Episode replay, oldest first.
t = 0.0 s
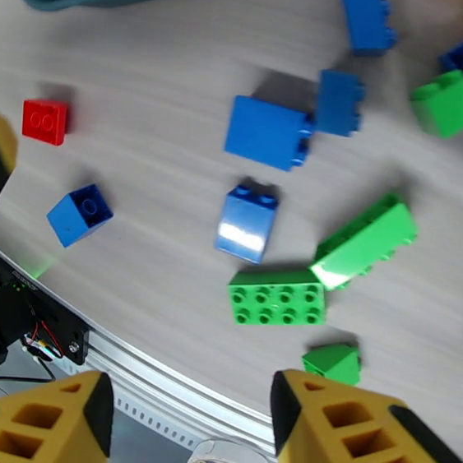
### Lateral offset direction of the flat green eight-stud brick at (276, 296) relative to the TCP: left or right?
right

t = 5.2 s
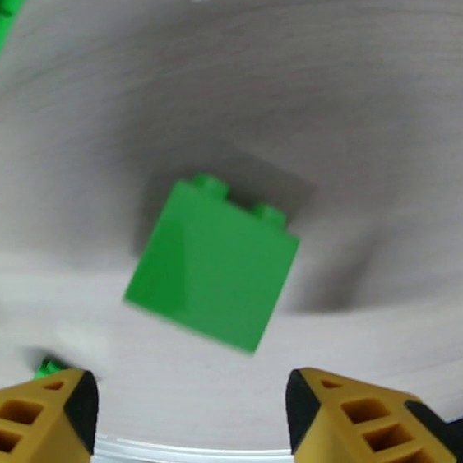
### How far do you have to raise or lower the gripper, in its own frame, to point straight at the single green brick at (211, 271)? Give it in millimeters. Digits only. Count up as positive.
42

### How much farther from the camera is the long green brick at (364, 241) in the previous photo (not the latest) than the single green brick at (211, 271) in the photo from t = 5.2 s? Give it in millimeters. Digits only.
94

